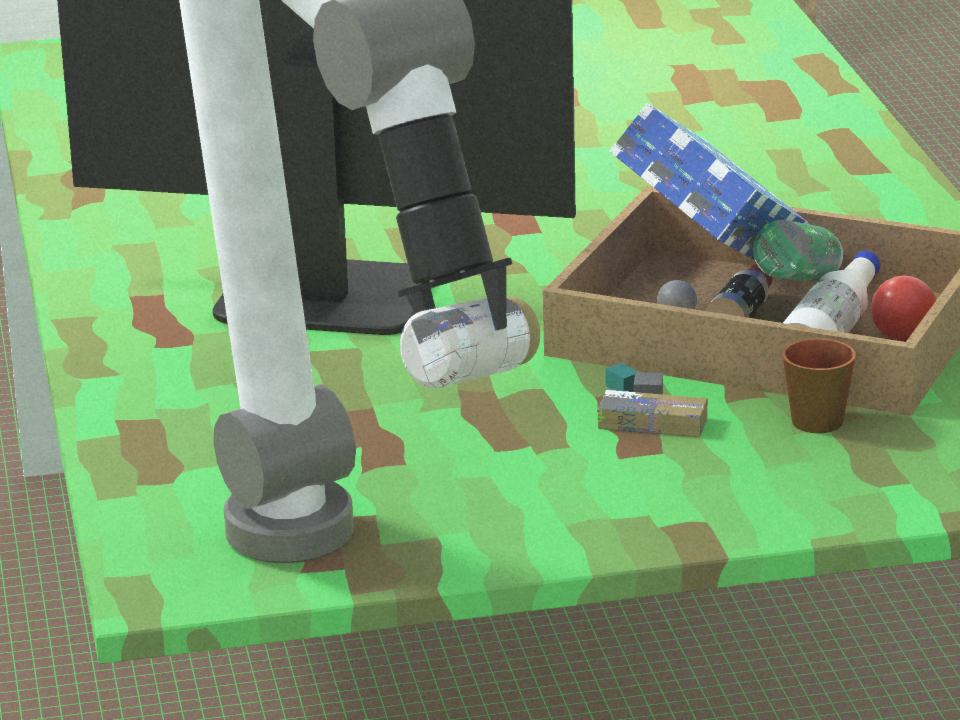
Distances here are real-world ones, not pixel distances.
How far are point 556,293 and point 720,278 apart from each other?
10.65 inches

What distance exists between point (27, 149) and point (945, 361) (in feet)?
4.050

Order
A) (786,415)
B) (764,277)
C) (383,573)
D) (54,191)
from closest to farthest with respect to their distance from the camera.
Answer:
1. (383,573)
2. (786,415)
3. (764,277)
4. (54,191)

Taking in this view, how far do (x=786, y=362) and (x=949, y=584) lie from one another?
1128 mm

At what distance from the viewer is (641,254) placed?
3.629 metres

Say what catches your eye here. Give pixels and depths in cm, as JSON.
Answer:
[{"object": "ball", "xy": [677, 294], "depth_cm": 346.8}, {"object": "box", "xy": [653, 413], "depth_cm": 325.1}]

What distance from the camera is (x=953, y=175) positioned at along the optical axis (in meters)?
5.526

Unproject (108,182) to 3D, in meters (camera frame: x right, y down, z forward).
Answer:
(-0.406, -0.194, 3.571)

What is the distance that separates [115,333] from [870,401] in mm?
818

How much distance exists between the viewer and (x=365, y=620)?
9.765 feet

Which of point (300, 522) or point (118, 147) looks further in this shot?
point (118, 147)

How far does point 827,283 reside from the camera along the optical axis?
3.424 metres

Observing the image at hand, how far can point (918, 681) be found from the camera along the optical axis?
4.058 meters

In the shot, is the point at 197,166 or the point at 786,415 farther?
the point at 197,166

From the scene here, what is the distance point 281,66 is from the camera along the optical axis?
343.5cm

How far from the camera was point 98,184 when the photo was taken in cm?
357.5

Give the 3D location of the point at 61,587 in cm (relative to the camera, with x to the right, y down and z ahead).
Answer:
(-55.5, 30.2, 433.0)

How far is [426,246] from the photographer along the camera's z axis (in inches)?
105.46
